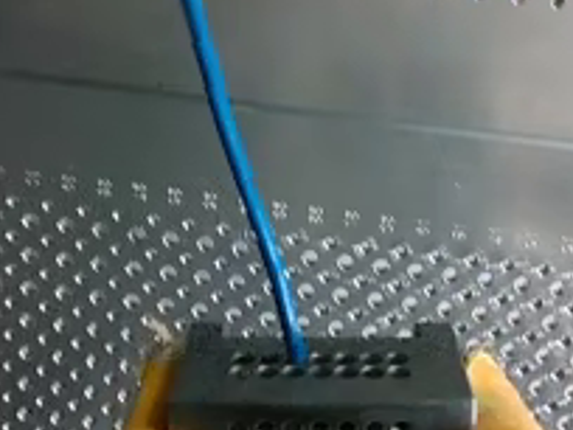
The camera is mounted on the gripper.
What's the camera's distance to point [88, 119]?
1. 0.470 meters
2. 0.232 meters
1
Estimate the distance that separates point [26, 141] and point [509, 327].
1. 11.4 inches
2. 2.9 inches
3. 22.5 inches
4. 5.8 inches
1
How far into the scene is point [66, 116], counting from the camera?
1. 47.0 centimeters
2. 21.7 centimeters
1
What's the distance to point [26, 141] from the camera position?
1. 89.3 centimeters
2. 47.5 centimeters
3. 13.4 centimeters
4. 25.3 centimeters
2
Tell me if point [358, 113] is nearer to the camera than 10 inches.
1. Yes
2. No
2
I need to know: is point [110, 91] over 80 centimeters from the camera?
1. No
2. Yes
1
